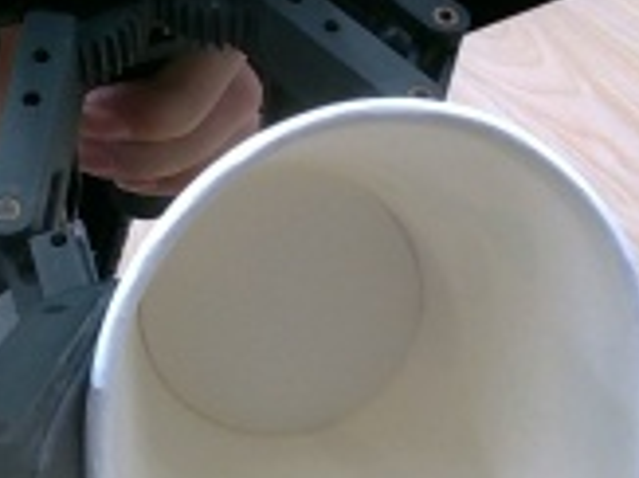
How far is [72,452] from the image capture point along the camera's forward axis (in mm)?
75

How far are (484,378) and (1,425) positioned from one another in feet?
0.237

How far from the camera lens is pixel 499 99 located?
45.2 centimetres

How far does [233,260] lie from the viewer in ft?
0.432

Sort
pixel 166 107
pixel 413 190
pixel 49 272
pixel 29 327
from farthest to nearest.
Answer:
pixel 166 107, pixel 49 272, pixel 413 190, pixel 29 327

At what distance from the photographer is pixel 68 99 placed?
0.159m

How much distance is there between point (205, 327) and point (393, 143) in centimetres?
5.7

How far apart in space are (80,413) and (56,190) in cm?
7.9

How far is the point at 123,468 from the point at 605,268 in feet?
0.173

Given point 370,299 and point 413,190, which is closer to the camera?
point 413,190

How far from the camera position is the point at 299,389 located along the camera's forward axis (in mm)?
147

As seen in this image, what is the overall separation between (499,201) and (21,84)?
10.0 cm

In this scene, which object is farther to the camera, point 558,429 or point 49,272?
point 49,272

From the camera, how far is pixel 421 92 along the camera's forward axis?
17.1cm

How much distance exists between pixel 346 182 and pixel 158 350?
0.139 feet

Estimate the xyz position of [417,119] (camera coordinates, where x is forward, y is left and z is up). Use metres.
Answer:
(0.083, -0.009, 0.011)

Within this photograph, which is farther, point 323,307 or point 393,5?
point 393,5

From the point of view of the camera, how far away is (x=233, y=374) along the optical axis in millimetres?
143

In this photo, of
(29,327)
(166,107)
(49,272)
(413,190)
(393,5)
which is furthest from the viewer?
(166,107)

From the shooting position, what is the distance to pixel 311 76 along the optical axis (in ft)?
0.567

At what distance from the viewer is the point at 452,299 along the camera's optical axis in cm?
12.9

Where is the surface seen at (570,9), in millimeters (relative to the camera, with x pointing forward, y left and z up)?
(511, -147, 134)

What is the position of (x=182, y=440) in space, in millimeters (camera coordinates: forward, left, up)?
(129, 21, -31)
